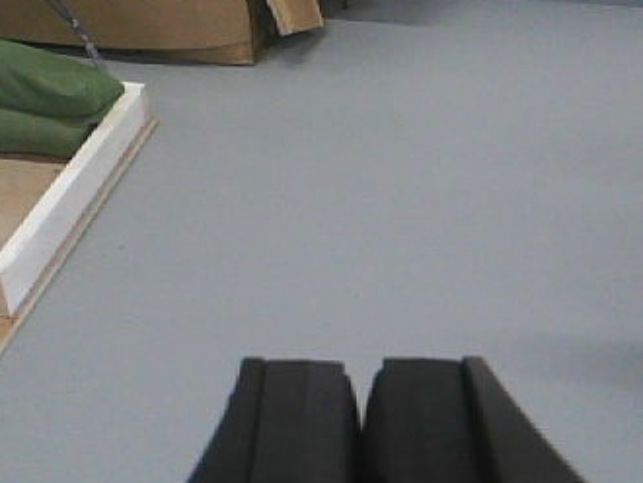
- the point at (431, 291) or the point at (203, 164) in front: The point at (431, 291).
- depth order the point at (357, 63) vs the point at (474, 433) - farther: The point at (357, 63).
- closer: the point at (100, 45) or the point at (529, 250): The point at (529, 250).
